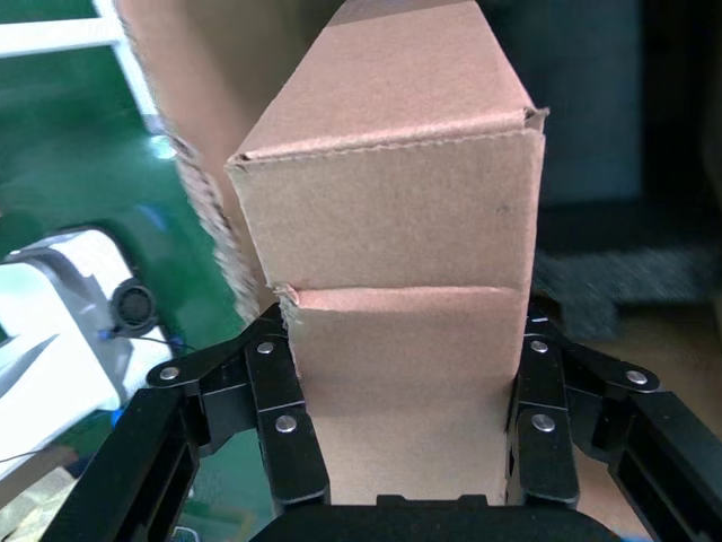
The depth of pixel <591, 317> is 0.375 m.
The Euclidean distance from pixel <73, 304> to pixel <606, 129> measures 1.667 m.
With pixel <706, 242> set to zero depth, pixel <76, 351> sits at 1.312 m.
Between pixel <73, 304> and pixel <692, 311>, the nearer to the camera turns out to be pixel <692, 311>.
